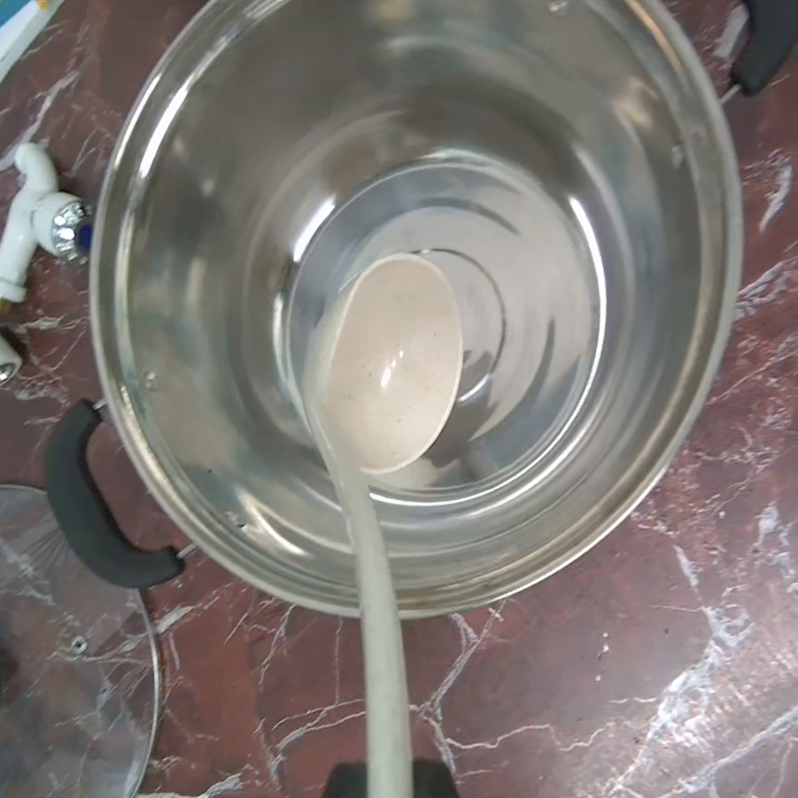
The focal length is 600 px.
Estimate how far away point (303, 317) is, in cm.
35.4
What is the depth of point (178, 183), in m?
0.28
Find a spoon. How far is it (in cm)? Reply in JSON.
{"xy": [379, 385], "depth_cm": 26.0}
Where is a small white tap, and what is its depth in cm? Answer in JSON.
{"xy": [48, 215], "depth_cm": 37.5}
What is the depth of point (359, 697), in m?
0.35
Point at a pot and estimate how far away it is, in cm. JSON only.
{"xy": [437, 89], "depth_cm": 29.2}
